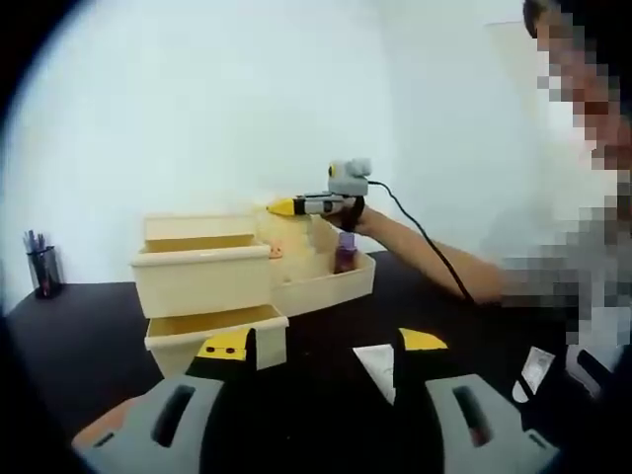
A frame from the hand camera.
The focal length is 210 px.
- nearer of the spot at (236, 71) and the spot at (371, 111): the spot at (236, 71)
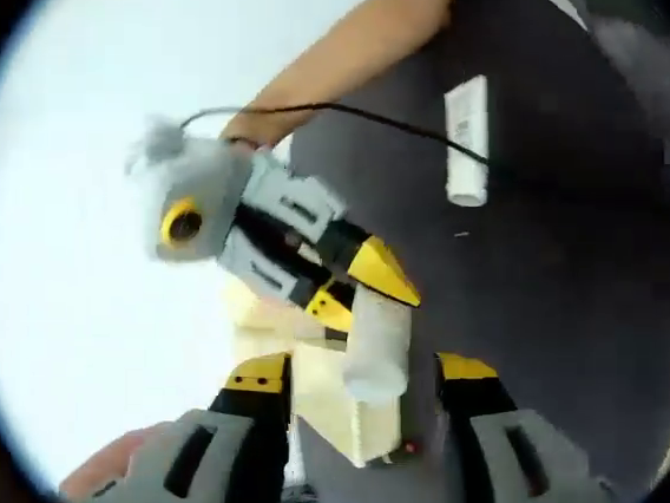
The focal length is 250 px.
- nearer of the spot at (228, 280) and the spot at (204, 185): the spot at (204, 185)
